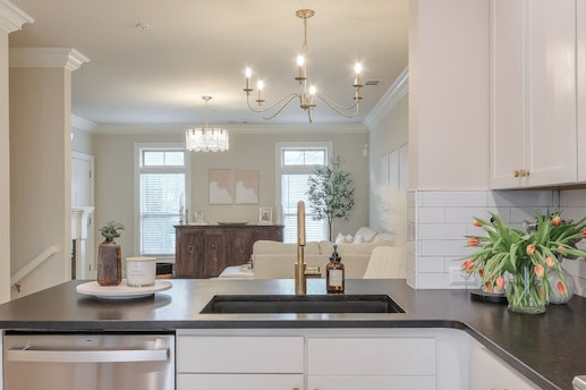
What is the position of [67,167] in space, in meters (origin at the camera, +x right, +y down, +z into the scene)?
(-2.09, -0.26, 4.40)

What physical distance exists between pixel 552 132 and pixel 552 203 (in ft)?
2.10

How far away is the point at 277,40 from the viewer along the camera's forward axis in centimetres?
415

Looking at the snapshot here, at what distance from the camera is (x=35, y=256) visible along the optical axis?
4337 mm

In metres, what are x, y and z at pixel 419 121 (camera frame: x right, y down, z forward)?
(0.57, -0.33, 2.16)

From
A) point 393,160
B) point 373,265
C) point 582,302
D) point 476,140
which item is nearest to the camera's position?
point 582,302

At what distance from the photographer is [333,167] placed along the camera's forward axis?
811 centimetres

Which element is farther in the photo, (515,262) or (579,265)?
(579,265)

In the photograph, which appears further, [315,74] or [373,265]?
[315,74]

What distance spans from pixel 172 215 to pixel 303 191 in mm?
2331

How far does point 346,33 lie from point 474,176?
229 cm

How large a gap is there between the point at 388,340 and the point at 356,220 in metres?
6.62

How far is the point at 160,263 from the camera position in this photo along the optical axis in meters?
8.21

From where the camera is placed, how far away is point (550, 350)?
1.20 meters

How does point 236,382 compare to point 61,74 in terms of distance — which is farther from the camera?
point 61,74

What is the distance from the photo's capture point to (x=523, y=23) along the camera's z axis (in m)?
1.81

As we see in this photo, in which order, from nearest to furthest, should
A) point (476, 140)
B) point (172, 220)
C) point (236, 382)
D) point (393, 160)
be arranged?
point (236, 382) < point (476, 140) < point (393, 160) < point (172, 220)

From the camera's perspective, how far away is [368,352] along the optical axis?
155cm

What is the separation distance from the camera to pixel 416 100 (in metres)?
2.20

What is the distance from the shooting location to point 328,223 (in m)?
8.11

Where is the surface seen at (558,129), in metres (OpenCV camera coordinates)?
(0.86, -0.21, 1.56)

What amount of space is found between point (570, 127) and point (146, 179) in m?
7.71

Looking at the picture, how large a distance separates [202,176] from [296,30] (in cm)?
476
